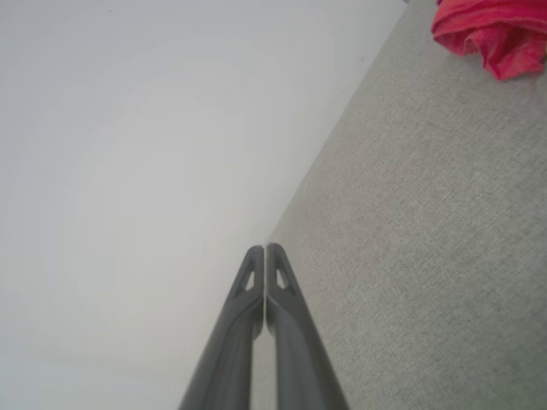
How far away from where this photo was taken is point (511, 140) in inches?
6.07

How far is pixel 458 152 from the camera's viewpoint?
18.1cm

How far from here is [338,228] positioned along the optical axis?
0.271 meters

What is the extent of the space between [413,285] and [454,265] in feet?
0.092

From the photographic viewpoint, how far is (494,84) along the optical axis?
0.574ft

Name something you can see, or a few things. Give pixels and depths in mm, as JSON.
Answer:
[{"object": "jersey", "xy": [511, 33], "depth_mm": 153}]

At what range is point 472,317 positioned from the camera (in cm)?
14.4

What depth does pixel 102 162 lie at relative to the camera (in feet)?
1.601

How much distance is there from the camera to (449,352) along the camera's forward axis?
149 mm

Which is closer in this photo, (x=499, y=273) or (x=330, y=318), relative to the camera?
(x=499, y=273)

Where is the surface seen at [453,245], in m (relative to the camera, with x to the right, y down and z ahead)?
(0.104, 0.023, 0.165)

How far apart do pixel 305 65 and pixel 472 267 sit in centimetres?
44.8

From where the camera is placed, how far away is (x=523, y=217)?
13.8cm

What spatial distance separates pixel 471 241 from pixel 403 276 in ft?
0.157

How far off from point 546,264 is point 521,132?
7.1cm

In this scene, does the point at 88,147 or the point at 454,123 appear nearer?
the point at 454,123

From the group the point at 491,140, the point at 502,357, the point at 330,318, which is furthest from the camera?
the point at 330,318

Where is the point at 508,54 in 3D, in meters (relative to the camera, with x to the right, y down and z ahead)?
(0.134, -0.086, 0.159)
